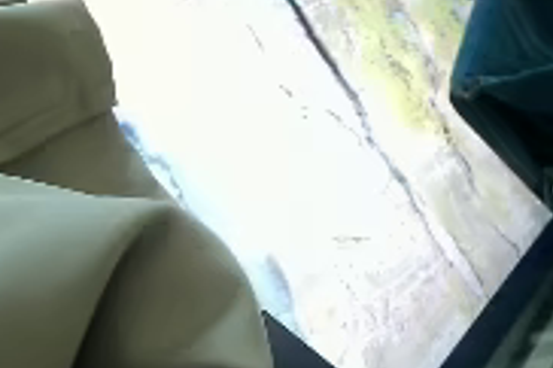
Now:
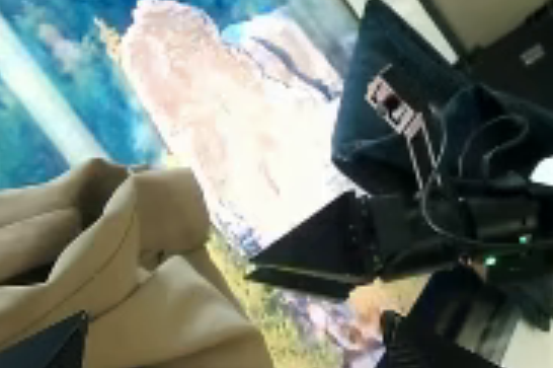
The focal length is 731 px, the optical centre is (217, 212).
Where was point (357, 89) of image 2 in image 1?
[481, 21]
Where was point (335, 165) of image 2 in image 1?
[449, 101]
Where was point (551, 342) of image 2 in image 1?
out of view
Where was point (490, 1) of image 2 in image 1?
out of view
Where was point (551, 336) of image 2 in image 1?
out of view
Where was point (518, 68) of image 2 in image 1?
out of view
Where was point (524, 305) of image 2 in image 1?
out of view
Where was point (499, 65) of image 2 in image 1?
out of view
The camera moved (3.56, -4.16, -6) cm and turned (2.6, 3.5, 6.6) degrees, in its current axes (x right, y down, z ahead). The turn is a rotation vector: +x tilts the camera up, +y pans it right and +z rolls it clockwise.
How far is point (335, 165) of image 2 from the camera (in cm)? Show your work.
Match in image 1: (449, 101)
Lens distortion: small
Without the rotation = (449, 101) rotated by (-2.6, -3.5, -6.6) degrees = (388, 113)
Shift in x = 388 - 335 = 53 px
Pixels from centre = 388 - 217 = 171 px
Depth = (focal length * move right - pixels from centre * move ahead) / shift = (731 * 3.56 - 171 * (-6)) / 53 = (2602.36 - (-1026)) / 53 = 3628.36 / 53 = 68.5 cm
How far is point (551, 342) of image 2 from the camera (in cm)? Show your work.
Match in image 1: out of view, so can't triangulate
Depth ~ 77.0 cm
